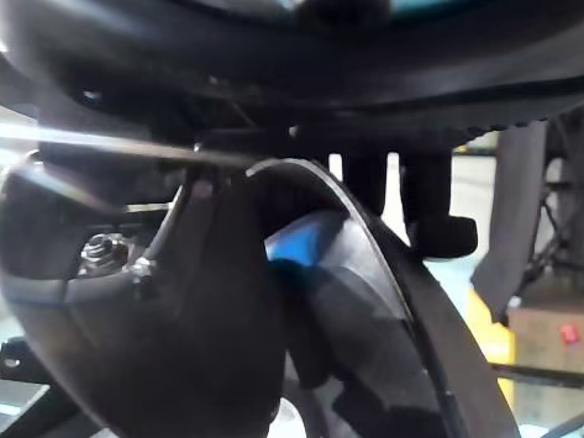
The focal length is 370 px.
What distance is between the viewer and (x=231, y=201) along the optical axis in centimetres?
6.7

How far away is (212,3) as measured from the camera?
44 mm

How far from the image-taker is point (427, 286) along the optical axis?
0.070 metres

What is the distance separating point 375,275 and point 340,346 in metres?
0.018

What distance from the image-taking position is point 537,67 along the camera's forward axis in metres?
0.049

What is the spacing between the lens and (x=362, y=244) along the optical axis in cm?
8.1

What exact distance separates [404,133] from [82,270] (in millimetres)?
56

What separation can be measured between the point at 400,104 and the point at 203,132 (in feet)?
0.104

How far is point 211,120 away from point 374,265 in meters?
0.044

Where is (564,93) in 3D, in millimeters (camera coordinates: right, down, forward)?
(43, -20, 58)

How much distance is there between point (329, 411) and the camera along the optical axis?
0.272ft

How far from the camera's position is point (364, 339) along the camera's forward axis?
79 mm

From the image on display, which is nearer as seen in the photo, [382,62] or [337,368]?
[382,62]

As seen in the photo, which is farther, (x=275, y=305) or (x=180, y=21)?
(x=275, y=305)

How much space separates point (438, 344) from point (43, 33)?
0.070 metres

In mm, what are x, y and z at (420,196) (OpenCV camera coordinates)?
(37, -6, 109)

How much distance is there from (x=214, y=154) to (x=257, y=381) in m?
0.043

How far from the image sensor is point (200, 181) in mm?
60

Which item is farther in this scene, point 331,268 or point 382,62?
point 331,268

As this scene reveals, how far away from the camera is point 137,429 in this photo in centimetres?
6.3

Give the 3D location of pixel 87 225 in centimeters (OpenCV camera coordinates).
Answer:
(-3.3, 0.1, 6.1)
